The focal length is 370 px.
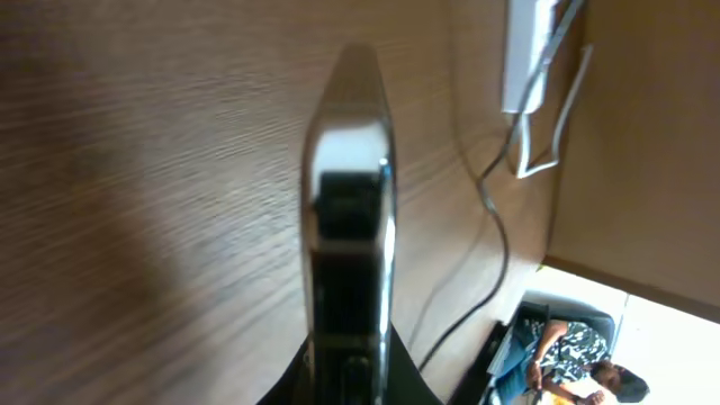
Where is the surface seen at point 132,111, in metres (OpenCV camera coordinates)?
(-0.074, -0.030, 0.118)

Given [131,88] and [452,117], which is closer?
[131,88]

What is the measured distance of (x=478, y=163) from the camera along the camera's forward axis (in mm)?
369

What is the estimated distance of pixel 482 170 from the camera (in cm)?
38.1

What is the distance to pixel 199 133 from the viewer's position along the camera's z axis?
13.7cm

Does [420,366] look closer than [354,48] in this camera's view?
No

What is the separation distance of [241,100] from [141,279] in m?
0.077

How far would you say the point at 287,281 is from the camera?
0.611ft

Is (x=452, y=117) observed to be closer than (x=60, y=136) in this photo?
No

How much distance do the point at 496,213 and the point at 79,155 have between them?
0.425 metres

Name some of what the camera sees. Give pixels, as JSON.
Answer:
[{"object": "phone", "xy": [351, 214]}]

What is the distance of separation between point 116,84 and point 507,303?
0.599 m

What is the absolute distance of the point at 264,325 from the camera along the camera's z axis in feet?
0.590

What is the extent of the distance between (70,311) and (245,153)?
0.264ft

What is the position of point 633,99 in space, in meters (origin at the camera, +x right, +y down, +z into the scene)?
(0.466, -0.177, 0.616)

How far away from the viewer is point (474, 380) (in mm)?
487

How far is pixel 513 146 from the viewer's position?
451 mm

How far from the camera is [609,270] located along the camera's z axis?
721 millimetres
